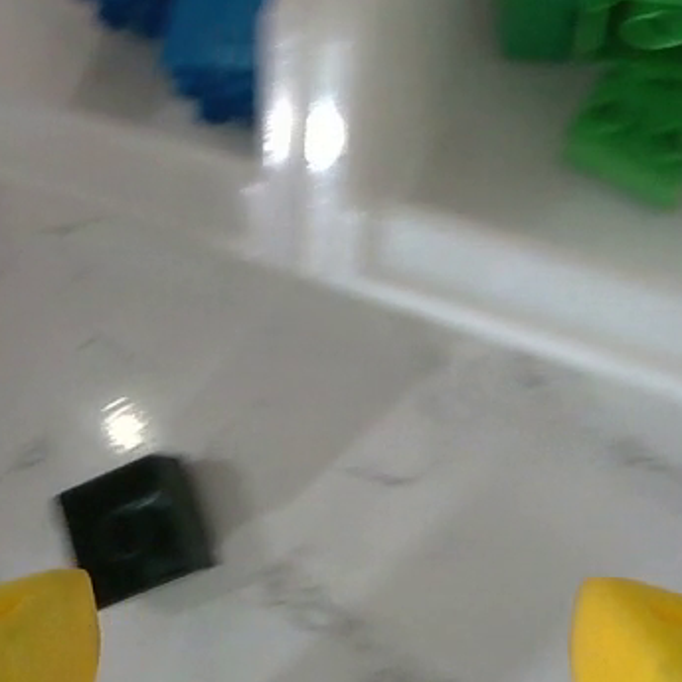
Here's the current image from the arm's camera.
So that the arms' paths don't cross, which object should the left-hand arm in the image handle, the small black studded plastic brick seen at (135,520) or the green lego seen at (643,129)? the small black studded plastic brick
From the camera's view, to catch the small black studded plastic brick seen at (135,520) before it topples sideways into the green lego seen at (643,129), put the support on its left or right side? right
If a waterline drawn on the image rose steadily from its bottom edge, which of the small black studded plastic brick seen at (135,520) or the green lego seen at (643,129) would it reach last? the green lego
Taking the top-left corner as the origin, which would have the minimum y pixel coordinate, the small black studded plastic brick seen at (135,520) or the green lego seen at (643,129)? the green lego
